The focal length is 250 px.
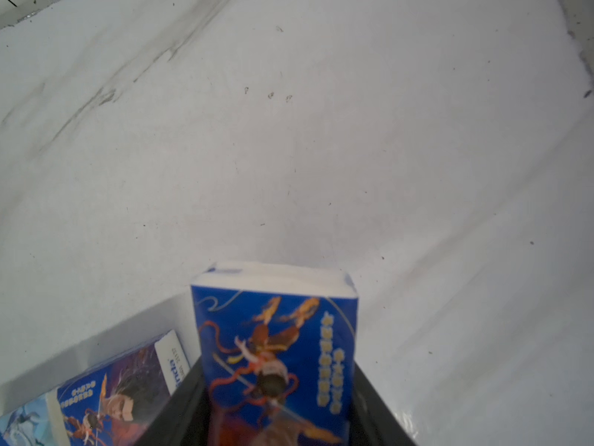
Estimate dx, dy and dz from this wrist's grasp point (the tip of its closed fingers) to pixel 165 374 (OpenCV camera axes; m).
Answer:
(-0.070, 0.031, 0.044)

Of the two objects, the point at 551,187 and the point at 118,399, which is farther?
the point at 551,187

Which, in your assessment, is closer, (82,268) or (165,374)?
(165,374)

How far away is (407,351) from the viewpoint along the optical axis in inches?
6.28

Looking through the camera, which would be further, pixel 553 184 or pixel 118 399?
pixel 553 184

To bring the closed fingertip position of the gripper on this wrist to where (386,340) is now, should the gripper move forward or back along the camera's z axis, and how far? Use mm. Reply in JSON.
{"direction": "forward", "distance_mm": 65}

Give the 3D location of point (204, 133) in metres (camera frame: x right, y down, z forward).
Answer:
(-0.067, -0.060, 0.174)

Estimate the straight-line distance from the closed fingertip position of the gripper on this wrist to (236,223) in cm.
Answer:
9.5

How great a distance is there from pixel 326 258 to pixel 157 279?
118 mm

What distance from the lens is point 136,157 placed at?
174mm

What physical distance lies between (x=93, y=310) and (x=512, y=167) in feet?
0.959

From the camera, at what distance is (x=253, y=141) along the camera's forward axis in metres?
0.172

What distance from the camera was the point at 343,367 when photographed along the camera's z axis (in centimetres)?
6.5

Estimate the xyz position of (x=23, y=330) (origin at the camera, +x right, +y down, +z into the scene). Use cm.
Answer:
(-20.4, 7.4, 16.8)

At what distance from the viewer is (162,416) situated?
0.062 m

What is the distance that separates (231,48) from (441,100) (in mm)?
148

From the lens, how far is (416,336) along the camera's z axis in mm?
160

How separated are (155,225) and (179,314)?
61 millimetres

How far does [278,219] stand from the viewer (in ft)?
0.549

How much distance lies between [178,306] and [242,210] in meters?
0.076

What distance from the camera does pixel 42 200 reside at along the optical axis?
0.174 metres

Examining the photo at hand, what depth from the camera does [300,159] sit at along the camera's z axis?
6.68 inches

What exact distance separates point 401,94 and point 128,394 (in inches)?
9.48

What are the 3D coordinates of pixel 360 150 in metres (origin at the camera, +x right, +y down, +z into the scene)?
(0.041, -0.044, 0.169)

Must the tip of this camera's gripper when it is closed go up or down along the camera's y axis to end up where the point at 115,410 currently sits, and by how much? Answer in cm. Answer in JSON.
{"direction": "down", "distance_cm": 5.0}
